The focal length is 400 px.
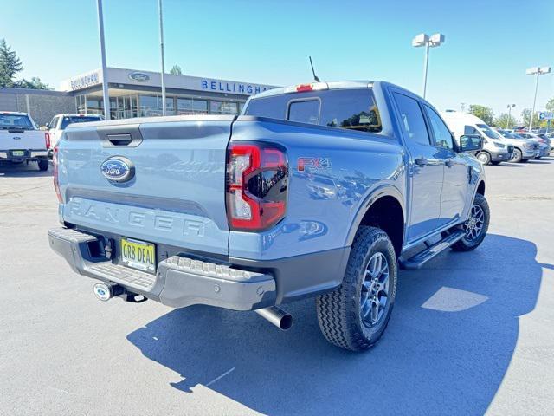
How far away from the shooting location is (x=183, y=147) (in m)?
2.27

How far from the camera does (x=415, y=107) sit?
414 cm

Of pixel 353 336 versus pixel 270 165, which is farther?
pixel 353 336

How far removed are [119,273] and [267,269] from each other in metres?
1.11

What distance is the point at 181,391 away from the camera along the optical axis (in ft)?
8.29

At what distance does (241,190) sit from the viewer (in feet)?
6.82

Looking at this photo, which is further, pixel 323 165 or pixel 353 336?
pixel 353 336

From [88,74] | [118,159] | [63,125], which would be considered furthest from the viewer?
[88,74]

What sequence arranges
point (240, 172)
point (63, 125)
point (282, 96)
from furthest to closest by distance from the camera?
1. point (63, 125)
2. point (282, 96)
3. point (240, 172)

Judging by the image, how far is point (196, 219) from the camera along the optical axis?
7.47ft

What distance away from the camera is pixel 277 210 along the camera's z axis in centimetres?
211

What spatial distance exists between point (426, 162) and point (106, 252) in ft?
9.62

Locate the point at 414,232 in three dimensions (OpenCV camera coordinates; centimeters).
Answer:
(133, 24, 388)

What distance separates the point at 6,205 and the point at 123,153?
296 inches

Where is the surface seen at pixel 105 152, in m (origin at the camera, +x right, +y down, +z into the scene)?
(-1.16, -0.38, 2.71)

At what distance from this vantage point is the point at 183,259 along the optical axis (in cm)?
227

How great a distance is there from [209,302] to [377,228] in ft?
4.89

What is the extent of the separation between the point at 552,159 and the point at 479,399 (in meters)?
29.9

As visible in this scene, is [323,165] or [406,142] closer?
[323,165]

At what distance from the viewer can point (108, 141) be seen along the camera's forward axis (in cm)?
270

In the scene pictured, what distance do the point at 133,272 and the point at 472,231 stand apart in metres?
4.93

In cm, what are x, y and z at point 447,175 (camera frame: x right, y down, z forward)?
(190, -36, 445)

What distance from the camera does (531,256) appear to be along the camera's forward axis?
5480 millimetres
